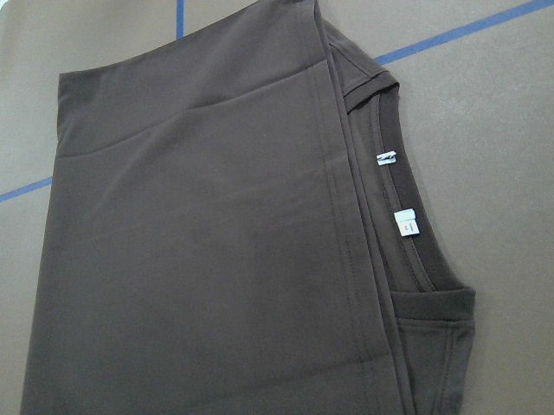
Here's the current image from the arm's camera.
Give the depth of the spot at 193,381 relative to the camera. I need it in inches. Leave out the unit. 11.6
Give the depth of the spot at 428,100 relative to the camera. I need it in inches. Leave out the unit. 12.2
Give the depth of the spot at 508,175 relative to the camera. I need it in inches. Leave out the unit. 10.5
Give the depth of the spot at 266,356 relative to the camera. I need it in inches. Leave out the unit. 11.1
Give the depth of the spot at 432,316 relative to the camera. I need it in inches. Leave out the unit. 9.8
